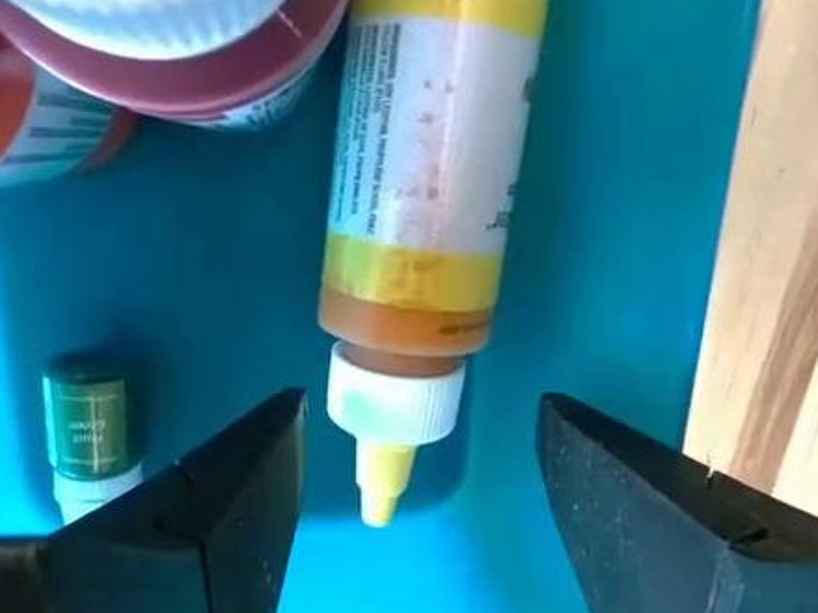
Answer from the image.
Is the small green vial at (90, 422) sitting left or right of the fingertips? left
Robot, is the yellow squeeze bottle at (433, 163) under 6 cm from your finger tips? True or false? true
